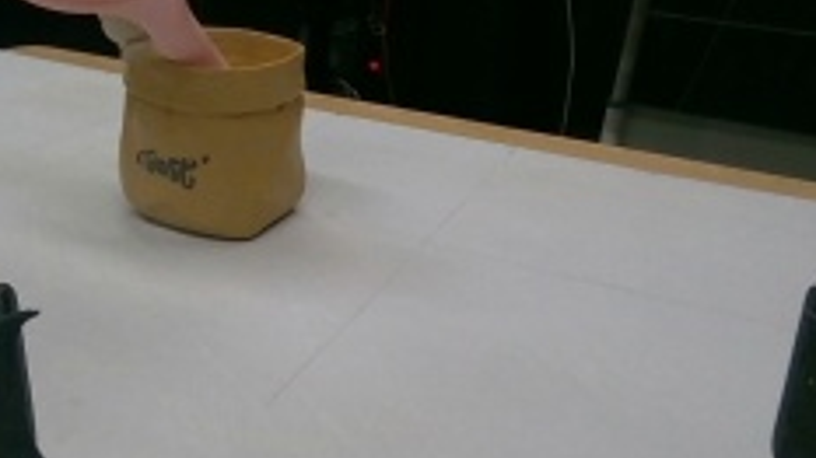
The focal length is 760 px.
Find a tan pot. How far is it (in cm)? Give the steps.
Position in the image: (211, 120)
Endpoints: (124, 132), (299, 132)
Apparent span = 299 - 124 = 175 px
Physical span ≈ 7.6 cm
Distance from the camera = focal length × physical span / apparent span = 760 × 7.6 / 175 = 33.0 cm
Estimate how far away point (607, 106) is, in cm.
165.0
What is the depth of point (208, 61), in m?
0.323
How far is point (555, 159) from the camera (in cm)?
44.5
